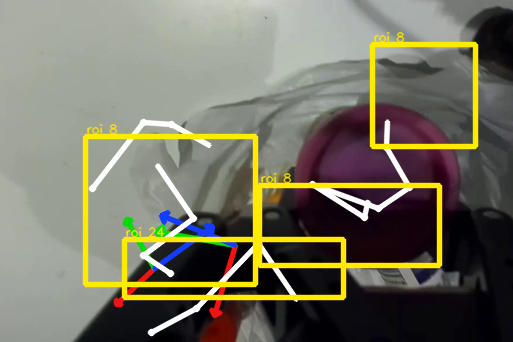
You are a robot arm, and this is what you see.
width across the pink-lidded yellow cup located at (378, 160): 5 centimeters
